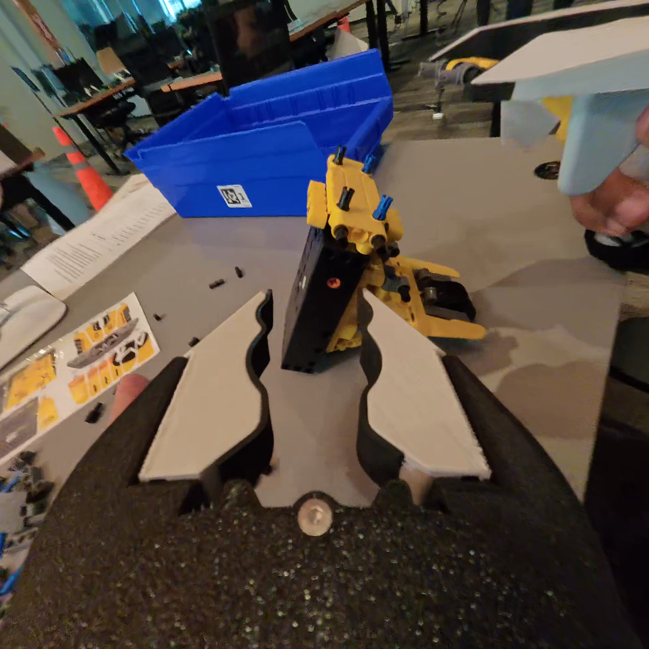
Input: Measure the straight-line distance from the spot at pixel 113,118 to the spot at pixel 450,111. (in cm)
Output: ~401.8 cm
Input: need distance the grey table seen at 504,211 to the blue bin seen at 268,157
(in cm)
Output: ~23.3 cm
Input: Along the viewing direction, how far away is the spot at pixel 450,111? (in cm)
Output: ~224.6 cm
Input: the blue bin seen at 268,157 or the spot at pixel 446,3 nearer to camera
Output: the blue bin seen at 268,157
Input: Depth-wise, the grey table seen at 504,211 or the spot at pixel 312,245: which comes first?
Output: the spot at pixel 312,245
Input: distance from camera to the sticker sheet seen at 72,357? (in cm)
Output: ~30.9 cm
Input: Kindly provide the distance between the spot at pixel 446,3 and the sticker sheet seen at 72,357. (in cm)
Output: ~627.5 cm
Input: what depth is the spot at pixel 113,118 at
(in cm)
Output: ~373.5 cm
